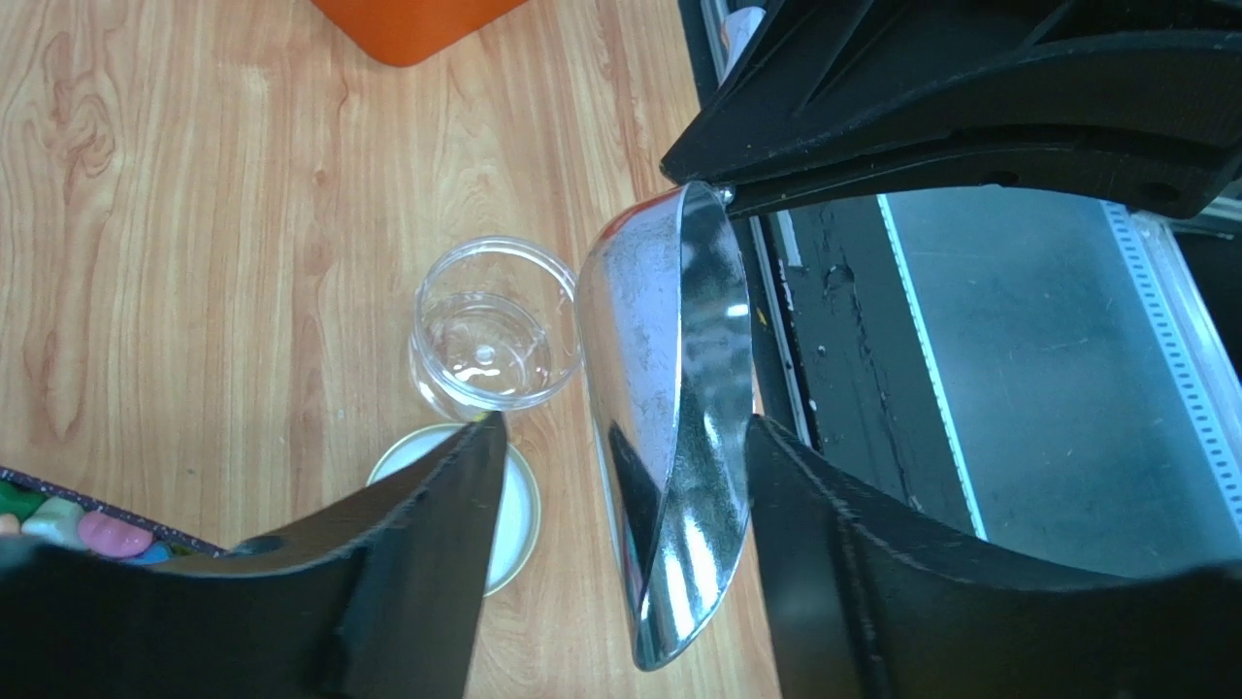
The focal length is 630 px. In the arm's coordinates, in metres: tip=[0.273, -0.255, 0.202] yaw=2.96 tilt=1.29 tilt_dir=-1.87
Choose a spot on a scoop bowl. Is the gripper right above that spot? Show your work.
Scoop bowl: at (678, 437)
Where the gripper would land: (626, 435)
Error right in the image ≈ 0.002 m
Error up in the image ≈ -0.006 m
Image right, in the arm's axes = (cos(yaw), sin(yaw)) = (cos(2.96), sin(2.96)) = (-0.984, 0.181)
Image up, in the arm's axes = (-sin(yaw), cos(yaw)) = (-0.181, -0.984)
Move = error right × image right + error up × image up = 0.002 × (-0.984, 0.181) + (-0.006) × (-0.181, -0.984) = (-0.001, 0.006) m
Target = tip + move = (0.273, -0.255) + (-0.001, 0.006) = (0.272, -0.249) m
Distance to move = √((-0.001)² + 0.006²) = 0.006 m
Lined up (within 0.02 m)? 0.006 < 0.02, so yes
